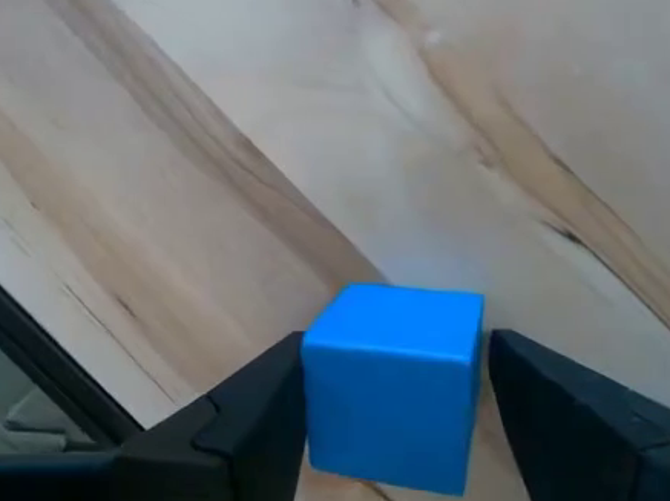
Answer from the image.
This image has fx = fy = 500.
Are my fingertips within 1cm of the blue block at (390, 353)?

no

